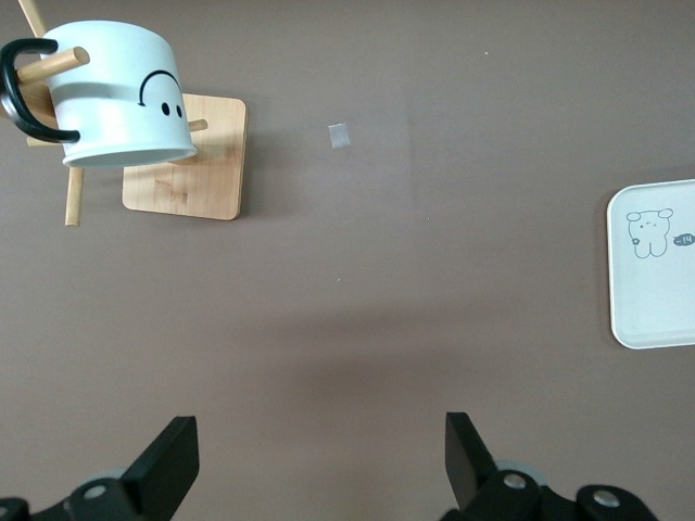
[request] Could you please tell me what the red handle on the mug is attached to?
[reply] The mug's handle is actually black, and it is attached to the side of the mug's white body.
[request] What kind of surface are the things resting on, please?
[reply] They are on a plain, smooth, greyish-brown surface.
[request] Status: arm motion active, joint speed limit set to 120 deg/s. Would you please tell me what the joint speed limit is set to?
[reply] The joint speed limit is set to 120 deg/s.
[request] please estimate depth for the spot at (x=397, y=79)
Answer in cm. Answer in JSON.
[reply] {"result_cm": 54.7}
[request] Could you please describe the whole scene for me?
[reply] A white mug with a black handle and a simple face drawn on it hangs from a wooden peg stand at the upper left. A white tray with a cartoon animal outline is partly visible at the right edge, and a small pale scrap lies in between. Two black gripper fingers reach in from the bottom of the view.
